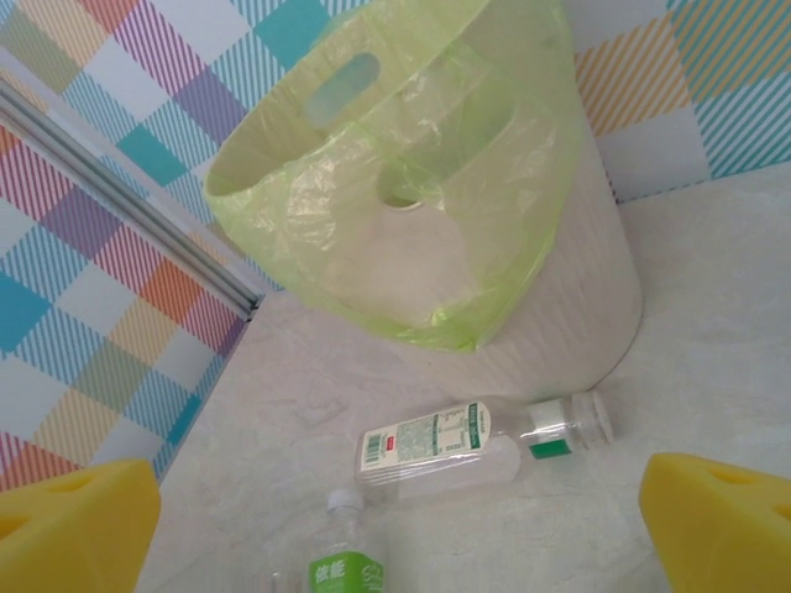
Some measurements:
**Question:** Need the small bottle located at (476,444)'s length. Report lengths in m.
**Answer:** That's around 0.202 metres.

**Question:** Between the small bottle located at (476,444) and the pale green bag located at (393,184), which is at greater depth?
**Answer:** The small bottle is further away.

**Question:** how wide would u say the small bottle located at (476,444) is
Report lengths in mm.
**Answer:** Close to 67 millimetres.

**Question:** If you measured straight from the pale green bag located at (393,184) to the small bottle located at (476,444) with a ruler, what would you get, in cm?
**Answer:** 21.4 centimetres

